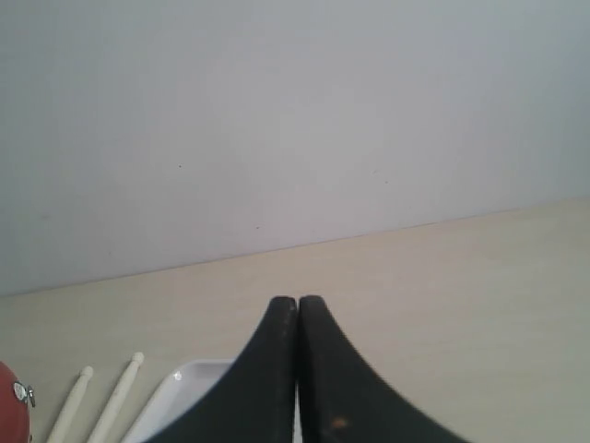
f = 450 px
### The spot at (332, 224) further away than the spot at (578, 382)? True or false?
True

### Tell me how much more distant the spot at (406, 257) is than the spot at (221, 368). Use centimeters.
15.0cm

### Give the depth of the spot at (515, 190) relative to the camera. Use centimeters.
66.9cm

### Check whether the distance from the camera to the spot at (544, 218) is below 100cm. True or false?
True

### Less than 30cm between the lens and the spot at (76, 167)? True or false?
False

